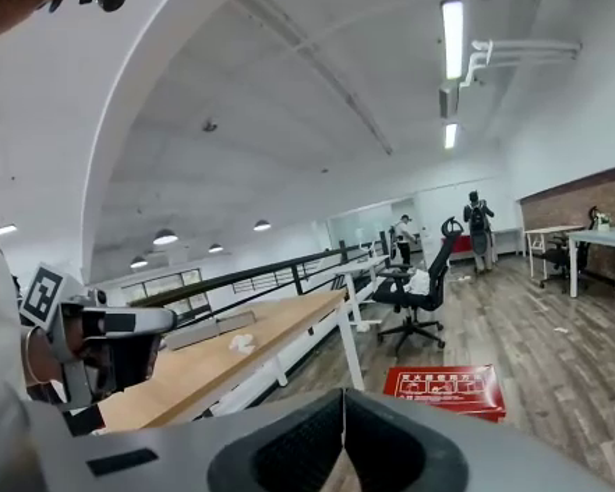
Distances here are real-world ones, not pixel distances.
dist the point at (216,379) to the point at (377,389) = 1.18 metres.
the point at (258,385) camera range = 1.48 metres.
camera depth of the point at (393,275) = 1.49 metres.
